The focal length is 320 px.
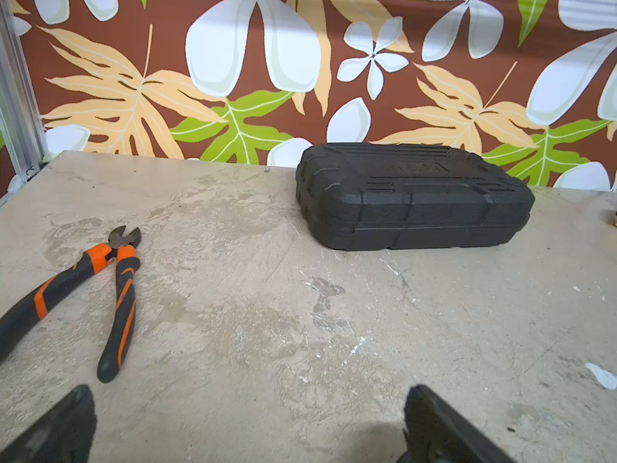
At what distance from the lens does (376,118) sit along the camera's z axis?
0.508 m

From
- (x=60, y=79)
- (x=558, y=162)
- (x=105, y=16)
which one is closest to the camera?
(x=105, y=16)

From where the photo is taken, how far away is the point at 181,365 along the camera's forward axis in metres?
0.215

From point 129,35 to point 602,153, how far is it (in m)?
0.759

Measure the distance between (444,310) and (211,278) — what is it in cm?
21.6

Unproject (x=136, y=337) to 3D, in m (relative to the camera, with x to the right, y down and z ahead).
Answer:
(-0.131, 0.075, 0.221)

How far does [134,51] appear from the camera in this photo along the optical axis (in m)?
0.382

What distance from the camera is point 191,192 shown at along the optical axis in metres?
0.392

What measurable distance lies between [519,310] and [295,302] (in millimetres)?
215

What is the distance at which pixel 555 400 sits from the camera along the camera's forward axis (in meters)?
0.270

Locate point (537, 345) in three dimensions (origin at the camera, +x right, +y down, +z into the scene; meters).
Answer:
(0.188, 0.090, 0.311)

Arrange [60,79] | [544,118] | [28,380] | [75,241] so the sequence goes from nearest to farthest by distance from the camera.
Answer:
[28,380], [75,241], [60,79], [544,118]

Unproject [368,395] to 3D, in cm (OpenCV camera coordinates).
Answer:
(3.9, 10.7, 23.4)

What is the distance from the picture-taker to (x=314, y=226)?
0.352 metres

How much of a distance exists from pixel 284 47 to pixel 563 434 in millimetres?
446

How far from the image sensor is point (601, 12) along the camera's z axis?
1.609 ft

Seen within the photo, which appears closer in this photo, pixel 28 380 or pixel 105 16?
pixel 28 380

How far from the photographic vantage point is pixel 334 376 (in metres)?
0.239

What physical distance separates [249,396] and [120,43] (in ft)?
1.400

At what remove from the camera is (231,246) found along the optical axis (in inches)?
12.77

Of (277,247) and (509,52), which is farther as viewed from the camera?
(509,52)

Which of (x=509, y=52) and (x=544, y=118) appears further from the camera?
(x=544, y=118)

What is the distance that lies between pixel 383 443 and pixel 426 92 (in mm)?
445
